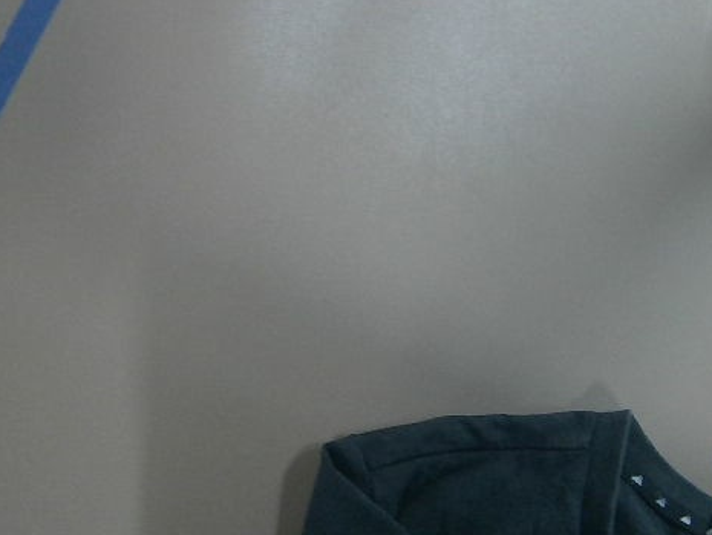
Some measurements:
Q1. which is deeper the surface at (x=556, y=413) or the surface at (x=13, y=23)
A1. the surface at (x=556, y=413)

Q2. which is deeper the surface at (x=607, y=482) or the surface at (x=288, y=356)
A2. the surface at (x=607, y=482)

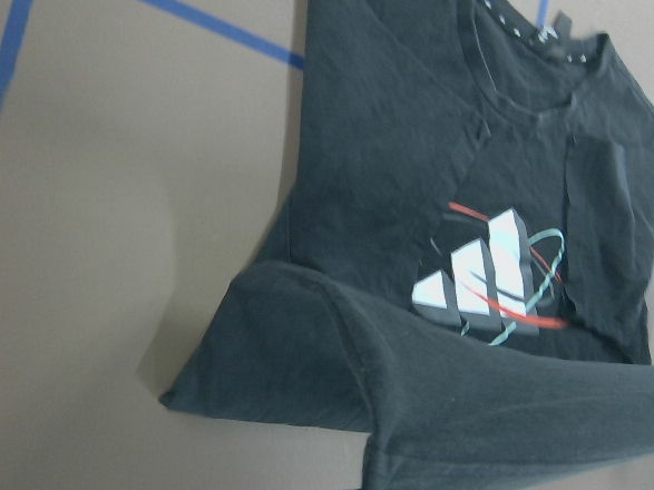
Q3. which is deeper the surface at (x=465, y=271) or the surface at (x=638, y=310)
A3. the surface at (x=638, y=310)

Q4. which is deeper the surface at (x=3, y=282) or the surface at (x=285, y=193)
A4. the surface at (x=285, y=193)

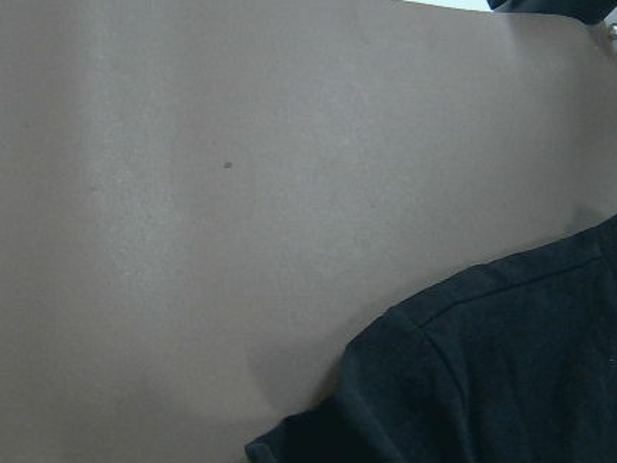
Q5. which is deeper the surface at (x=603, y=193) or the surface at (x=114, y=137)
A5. the surface at (x=603, y=193)

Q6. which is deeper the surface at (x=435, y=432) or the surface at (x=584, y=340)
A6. the surface at (x=584, y=340)

